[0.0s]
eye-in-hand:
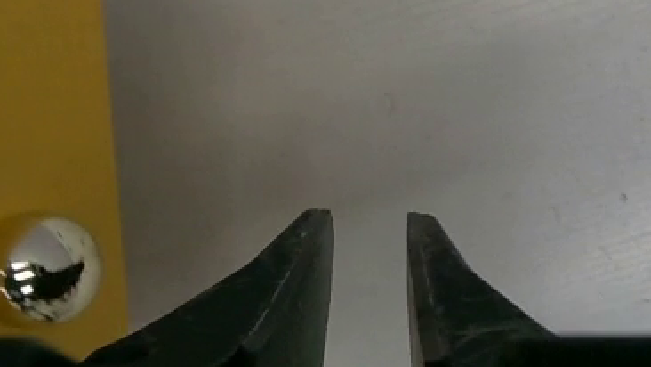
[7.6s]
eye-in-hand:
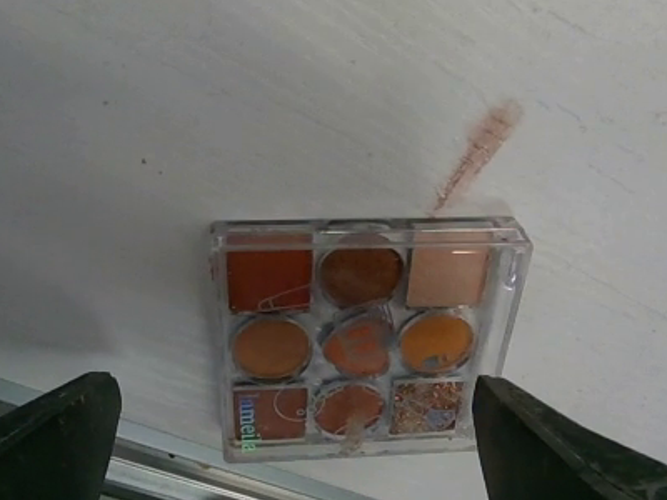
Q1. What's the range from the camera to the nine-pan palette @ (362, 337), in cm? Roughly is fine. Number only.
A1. 16

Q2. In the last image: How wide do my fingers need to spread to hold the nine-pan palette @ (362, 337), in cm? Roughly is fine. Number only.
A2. 7

